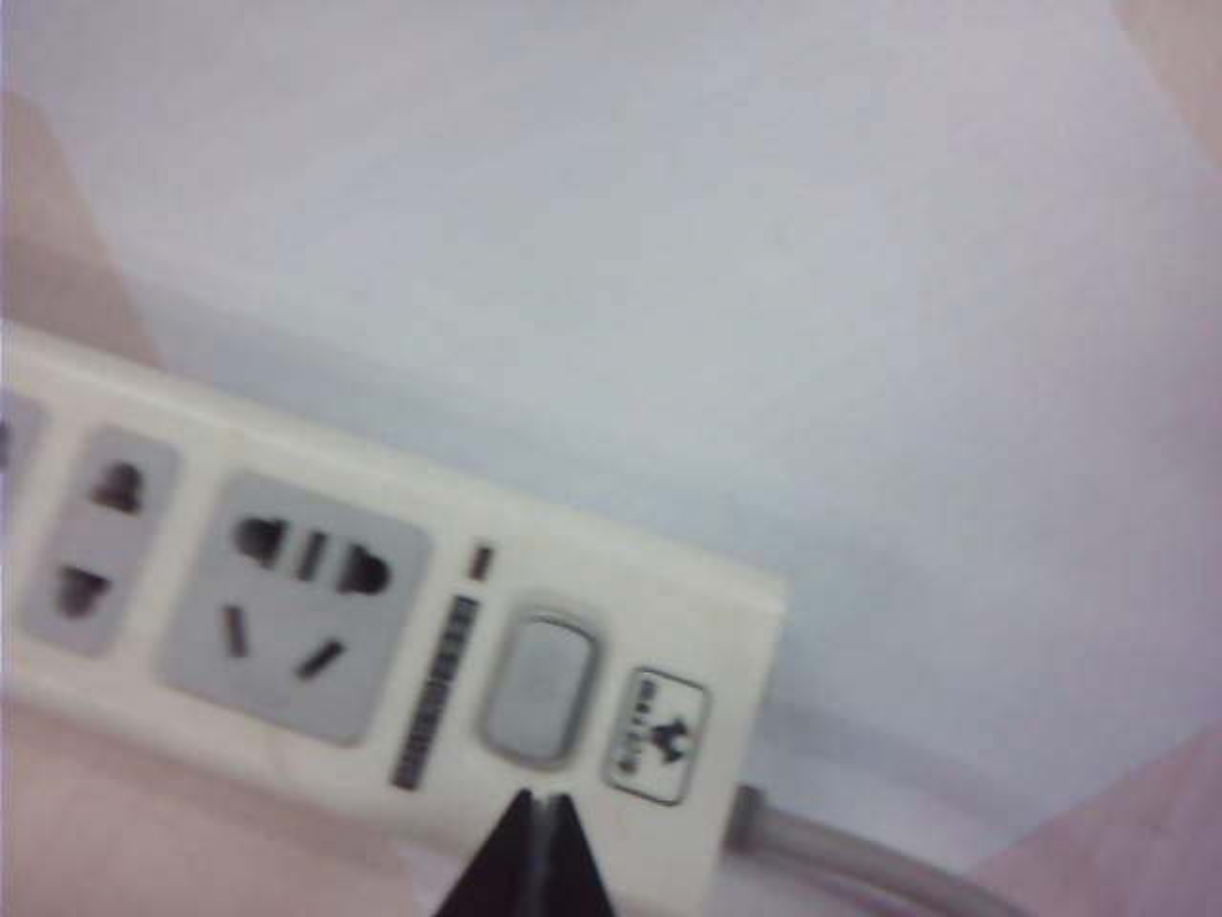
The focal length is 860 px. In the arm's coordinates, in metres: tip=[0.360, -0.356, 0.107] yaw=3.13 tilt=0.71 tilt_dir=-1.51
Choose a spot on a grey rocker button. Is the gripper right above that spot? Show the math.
Grey rocker button: pixel (531, 690)
Where the gripper would land: (578, 762)
Error right in the picture ≈ -0.007 m
Error up in the picture ≈ 0.010 m
Picture right, in the arm's axes = (cos(yaw), sin(yaw)) = (cos(3.13), sin(3.13)) = (-1.000, 0.012)
Picture up, in the arm's axes = (-sin(yaw), cos(yaw)) = (-0.012, -1.000)
Move = error right × picture right + error up × picture up = -0.007 × (-1.000, 0.012) + 0.010 × (-0.012, -1.000) = (0.007, -0.010) m
Target = tip + move = (0.360, -0.356) + (0.007, -0.010) = (0.367, -0.366) m
Distance to move = √(0.007² + (-0.010)²) = 0.012 m
Lined up (within 0.02 m)? 0.012 < 0.02, so yes
